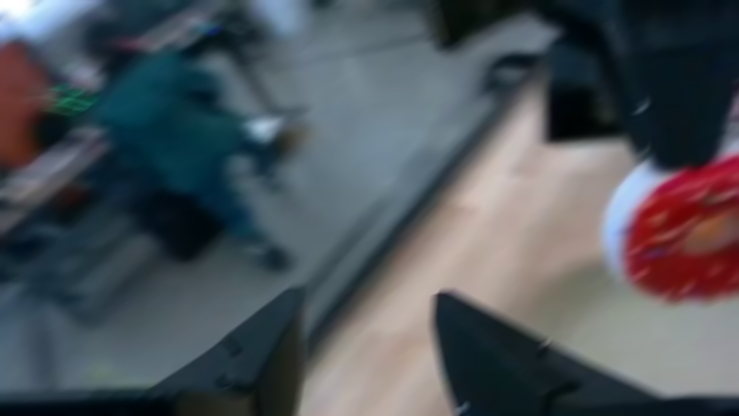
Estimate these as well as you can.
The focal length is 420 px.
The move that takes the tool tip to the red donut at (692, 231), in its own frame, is 7 cm to the right, 2 cm up and 0 cm back.
